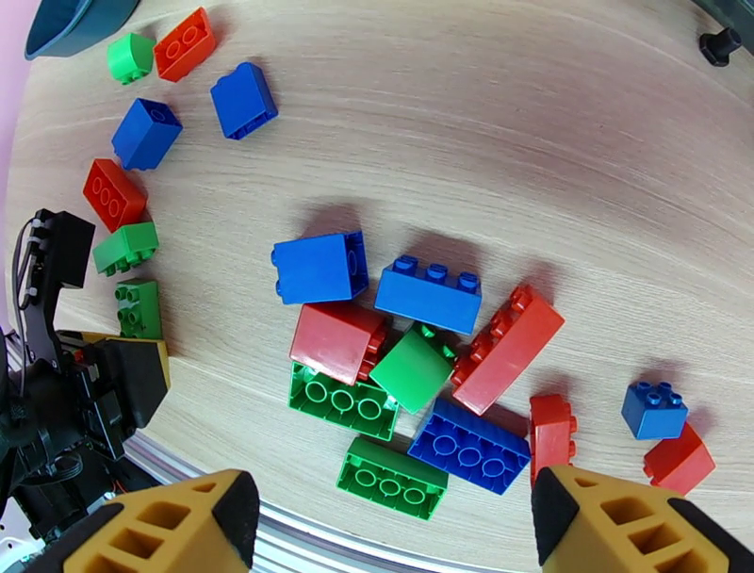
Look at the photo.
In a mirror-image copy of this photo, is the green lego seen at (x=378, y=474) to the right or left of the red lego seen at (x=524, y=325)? Right.
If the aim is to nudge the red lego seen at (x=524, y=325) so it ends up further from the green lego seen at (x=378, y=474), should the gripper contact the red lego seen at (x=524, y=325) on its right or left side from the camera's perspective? Left.
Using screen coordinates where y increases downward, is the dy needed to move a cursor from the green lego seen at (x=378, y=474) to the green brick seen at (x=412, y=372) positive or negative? Negative.
